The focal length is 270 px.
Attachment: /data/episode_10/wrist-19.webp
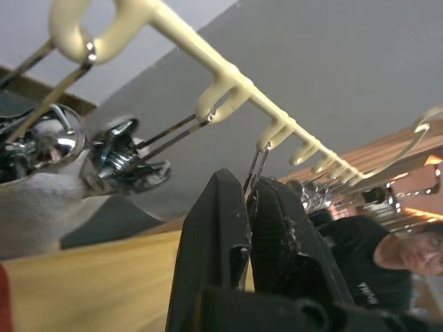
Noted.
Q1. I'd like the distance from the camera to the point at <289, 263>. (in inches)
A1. The range from the camera to the point at <289, 263> is 2.4 in.

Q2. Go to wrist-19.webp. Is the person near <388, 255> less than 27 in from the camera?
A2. No

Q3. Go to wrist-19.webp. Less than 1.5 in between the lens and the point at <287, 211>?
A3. No

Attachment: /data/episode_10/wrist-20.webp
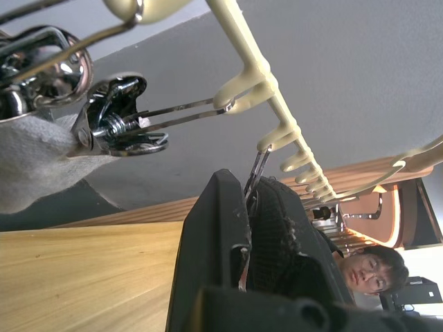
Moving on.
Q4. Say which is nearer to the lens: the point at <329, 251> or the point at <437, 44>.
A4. Comparing how far the point at <329, 251> and the point at <437, 44> are from the camera, the nearer is the point at <329, 251>.

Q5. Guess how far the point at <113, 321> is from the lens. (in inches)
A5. The camera is separated from the point at <113, 321> by 11.3 in.

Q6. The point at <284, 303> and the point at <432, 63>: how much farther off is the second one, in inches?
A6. With the point at <284, 303> set to zero depth, the point at <432, 63> sits at 15.8 in.

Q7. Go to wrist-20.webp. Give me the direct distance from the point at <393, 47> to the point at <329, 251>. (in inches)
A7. Taking depth into account, the point at <393, 47> and the point at <329, 251> are 20.6 in apart.

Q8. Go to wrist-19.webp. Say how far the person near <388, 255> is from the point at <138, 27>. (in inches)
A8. The 3D distance between the person near <388, 255> and the point at <138, 27> comes to 40.5 in.

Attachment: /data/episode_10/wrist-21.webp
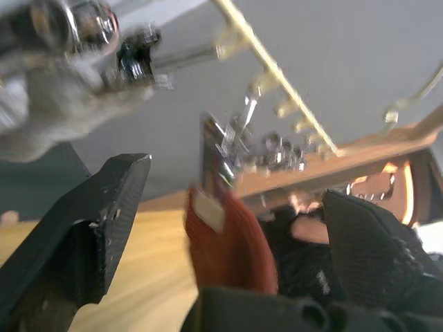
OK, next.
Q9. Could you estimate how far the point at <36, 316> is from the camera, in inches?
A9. The point at <36, 316> lies at roughly 2.0 in from the camera.

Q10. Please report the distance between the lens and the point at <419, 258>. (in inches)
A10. The point at <419, 258> has a depth from the camera of 2.4 in.

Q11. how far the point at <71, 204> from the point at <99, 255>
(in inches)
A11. Between the point at <71, 204> and the point at <99, 255>, the distance is 0.5 in.

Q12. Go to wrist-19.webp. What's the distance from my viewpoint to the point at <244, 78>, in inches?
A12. Looking through the camera, the point at <244, 78> is about 4.4 in away.

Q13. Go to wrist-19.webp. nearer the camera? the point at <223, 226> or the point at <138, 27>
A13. The point at <223, 226> and the point at <138, 27> differ in depth, and the closer of them is the point at <223, 226>.

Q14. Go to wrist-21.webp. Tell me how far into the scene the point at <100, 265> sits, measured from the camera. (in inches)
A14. Looking through the camera, the point at <100, 265> is about 2.5 in away.

